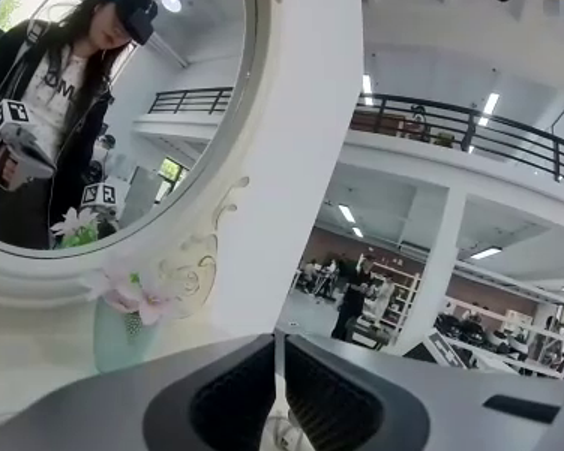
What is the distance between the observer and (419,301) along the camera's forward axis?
2.11 metres

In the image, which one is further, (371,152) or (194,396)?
(371,152)

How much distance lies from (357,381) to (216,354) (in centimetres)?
5.4

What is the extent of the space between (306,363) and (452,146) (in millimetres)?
3560

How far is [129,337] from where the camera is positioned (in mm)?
211

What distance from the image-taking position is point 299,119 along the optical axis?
535mm

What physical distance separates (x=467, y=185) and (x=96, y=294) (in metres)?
2.99

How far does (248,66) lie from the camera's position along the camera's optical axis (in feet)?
1.20

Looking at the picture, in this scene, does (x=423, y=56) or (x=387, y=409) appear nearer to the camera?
(x=387, y=409)

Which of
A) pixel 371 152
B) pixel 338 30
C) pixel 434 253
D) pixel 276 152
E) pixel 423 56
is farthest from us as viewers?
pixel 423 56

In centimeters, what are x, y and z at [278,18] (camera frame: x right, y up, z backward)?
(-1.0, 38.4, -33.0)

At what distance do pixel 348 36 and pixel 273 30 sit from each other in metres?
0.53

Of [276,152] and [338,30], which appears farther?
[338,30]

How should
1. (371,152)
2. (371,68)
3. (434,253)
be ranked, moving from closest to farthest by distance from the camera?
1. (434,253)
2. (371,152)
3. (371,68)

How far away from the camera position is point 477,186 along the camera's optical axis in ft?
6.64

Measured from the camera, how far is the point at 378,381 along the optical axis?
60 mm

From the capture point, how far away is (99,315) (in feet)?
0.63

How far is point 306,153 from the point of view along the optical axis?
2.137 feet

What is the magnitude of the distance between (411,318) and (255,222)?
2360 millimetres

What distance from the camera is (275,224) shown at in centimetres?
61.4

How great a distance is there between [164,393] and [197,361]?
2.2cm

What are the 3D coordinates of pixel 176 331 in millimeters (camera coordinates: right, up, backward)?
(-192, -193, -369)

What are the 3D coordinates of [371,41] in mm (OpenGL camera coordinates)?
(1578, 3324, -3199)
